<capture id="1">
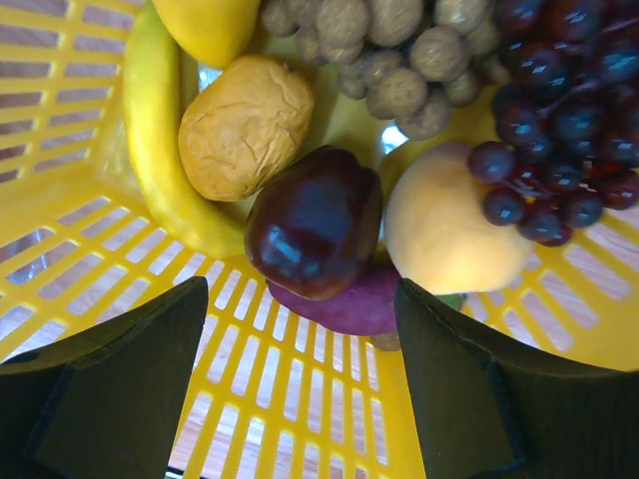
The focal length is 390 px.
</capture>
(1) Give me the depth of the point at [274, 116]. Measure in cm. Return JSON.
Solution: {"result_cm": 19.6}
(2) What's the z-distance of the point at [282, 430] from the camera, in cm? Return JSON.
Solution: {"result_cm": 19.6}
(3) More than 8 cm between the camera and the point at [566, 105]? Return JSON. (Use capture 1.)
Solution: {"result": true}
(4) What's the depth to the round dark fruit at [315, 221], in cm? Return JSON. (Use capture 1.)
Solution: {"result_cm": 20.0}
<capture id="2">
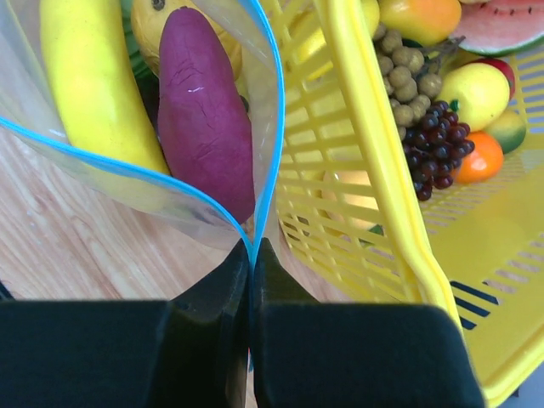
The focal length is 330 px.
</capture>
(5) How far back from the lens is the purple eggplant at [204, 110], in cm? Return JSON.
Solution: {"result_cm": 13.7}
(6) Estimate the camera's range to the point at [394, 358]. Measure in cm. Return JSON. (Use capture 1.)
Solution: {"result_cm": 28.0}
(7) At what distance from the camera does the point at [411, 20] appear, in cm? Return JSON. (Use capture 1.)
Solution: {"result_cm": 16.8}
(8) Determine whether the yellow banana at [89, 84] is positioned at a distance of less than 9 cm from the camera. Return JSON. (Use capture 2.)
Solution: {"result": false}
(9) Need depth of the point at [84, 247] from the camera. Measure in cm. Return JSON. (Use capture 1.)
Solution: {"result_cm": 21.7}
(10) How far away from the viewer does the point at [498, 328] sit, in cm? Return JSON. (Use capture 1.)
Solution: {"result_cm": 22.2}
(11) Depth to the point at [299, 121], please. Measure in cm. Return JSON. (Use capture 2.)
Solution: {"result_cm": 22.1}
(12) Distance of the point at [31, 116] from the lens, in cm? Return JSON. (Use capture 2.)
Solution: {"result_cm": 28.1}
